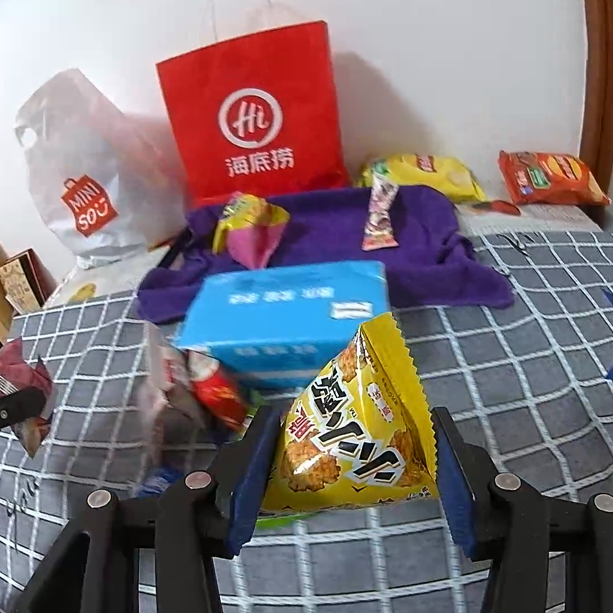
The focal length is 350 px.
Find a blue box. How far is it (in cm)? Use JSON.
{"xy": [272, 325], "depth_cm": 23.0}
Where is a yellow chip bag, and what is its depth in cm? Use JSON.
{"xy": [357, 436], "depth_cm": 9.2}
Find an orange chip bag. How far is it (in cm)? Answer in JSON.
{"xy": [535, 177], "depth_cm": 45.1}
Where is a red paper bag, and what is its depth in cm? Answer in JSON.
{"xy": [250, 103], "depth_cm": 35.5}
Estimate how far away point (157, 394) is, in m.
0.190
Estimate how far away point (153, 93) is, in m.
0.390
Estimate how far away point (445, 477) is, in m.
0.085
